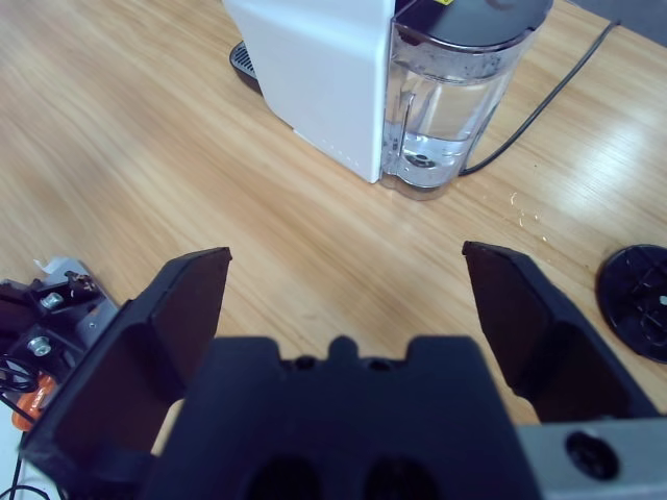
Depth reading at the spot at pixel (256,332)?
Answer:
29.3 centimetres.
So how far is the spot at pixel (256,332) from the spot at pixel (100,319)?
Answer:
15.2 centimetres.
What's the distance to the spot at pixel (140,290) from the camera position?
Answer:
31.4 centimetres.
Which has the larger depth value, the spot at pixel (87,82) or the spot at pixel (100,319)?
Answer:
The spot at pixel (87,82).
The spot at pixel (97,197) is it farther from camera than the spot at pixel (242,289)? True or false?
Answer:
True.
